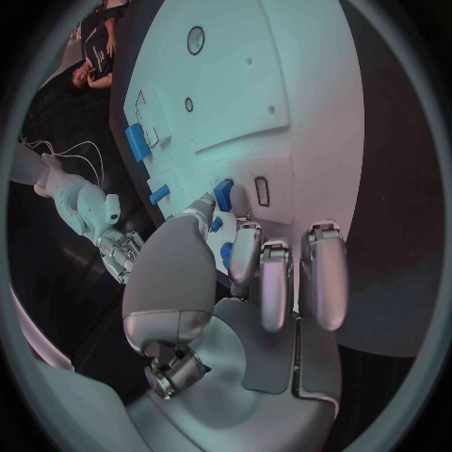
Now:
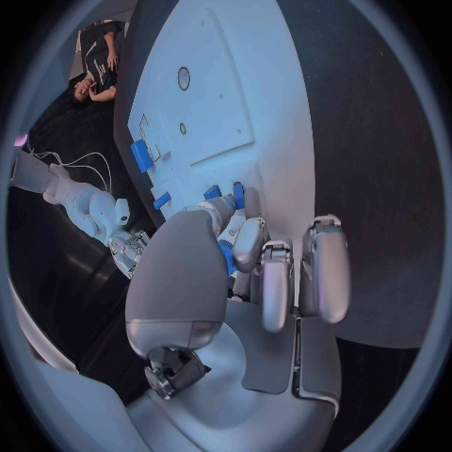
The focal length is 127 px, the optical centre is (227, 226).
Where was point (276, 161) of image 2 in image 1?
[315, 155]
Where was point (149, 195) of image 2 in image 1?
[145, 187]
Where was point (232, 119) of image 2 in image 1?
[262, 91]
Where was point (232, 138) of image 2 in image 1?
[259, 118]
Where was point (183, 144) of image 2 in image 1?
[188, 125]
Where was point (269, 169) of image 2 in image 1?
[305, 164]
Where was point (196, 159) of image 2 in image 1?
[204, 144]
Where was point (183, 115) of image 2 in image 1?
[190, 88]
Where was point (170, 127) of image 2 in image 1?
[173, 105]
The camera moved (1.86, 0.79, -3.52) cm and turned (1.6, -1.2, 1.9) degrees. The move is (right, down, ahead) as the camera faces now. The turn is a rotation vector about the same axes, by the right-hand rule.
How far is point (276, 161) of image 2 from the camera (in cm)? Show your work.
In image 1: (315, 155)
Lens distortion: too large to triangulate
Estimated depth ≈ 10.9 cm
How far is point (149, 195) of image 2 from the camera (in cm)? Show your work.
In image 1: (145, 187)
Lens distortion: too large to triangulate
Estimated depth ≈ 42.6 cm
